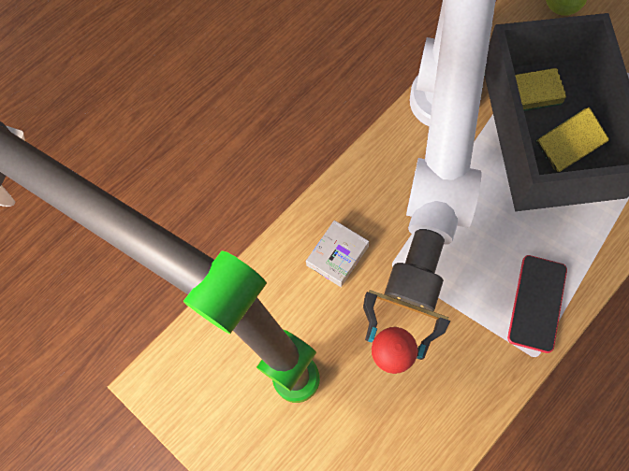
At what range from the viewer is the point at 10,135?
752 millimetres

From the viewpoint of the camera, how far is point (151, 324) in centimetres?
178.1

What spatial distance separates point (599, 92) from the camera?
1182mm

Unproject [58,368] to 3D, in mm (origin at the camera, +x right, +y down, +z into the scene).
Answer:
(-649, 339, 1755)

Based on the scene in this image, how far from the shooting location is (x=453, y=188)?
3.151ft

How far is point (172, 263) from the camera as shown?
658 millimetres

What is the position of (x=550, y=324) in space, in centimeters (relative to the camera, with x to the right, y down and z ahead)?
(38.3, 14.5, 107.6)

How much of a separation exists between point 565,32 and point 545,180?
30.5 centimetres

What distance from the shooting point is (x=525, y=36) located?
1.16 m

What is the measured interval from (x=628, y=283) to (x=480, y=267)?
847 mm

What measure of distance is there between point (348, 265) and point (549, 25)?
53.8 centimetres

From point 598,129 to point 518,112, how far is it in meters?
0.16

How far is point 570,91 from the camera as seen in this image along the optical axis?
4.012ft

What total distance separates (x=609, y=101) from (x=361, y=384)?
0.65 meters

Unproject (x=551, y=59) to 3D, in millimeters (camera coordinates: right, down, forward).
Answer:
(442, -329, 1235)

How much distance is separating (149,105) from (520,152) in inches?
49.41

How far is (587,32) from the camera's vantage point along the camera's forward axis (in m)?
1.16

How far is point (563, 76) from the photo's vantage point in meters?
1.23
